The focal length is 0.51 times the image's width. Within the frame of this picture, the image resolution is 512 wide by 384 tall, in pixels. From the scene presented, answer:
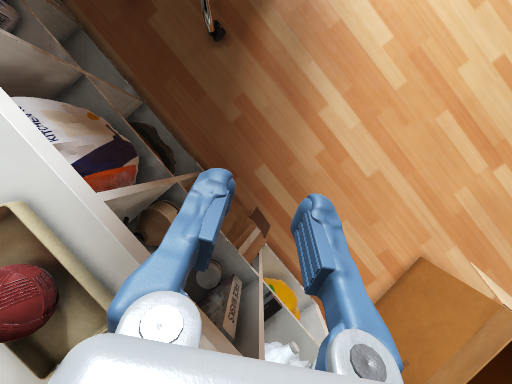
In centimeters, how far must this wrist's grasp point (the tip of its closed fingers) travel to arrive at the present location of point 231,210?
79.3

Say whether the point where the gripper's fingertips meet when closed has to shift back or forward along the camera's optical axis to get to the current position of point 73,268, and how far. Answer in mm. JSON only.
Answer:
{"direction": "forward", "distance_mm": 199}

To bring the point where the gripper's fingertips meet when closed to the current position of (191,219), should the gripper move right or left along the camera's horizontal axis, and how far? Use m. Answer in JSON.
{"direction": "left", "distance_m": 0.026}

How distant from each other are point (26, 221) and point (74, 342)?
169 millimetres

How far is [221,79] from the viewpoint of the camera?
104.6cm

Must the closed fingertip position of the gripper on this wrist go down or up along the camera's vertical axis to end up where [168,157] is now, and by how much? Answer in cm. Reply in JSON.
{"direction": "up", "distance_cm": 12.7}

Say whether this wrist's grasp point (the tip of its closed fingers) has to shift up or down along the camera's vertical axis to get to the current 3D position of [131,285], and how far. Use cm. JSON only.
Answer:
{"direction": "down", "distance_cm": 1.8}

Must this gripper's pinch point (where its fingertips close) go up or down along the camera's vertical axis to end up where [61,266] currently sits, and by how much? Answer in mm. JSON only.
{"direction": "down", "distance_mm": 89}

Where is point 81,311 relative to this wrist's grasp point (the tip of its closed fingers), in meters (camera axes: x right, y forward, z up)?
(-0.228, 0.223, -0.148)

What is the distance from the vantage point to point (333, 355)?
65 millimetres

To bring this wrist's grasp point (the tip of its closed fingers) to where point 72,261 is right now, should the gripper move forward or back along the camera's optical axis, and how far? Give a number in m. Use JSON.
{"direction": "forward", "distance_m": 0.205}

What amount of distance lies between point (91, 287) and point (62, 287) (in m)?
0.051

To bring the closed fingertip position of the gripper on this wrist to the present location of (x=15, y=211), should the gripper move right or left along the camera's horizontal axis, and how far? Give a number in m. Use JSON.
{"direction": "left", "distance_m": 0.280}

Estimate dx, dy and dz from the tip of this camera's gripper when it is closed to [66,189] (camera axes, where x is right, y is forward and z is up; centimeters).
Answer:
(-23.6, 20.7, 0.8)

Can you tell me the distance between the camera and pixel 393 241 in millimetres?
1115

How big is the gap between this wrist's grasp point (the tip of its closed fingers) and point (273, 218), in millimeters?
995

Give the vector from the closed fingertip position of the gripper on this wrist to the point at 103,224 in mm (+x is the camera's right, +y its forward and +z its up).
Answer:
(-194, 213, -35)

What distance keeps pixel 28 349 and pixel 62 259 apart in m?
0.139

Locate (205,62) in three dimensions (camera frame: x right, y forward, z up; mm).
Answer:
(-195, 1039, 499)

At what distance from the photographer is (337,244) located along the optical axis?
103 millimetres
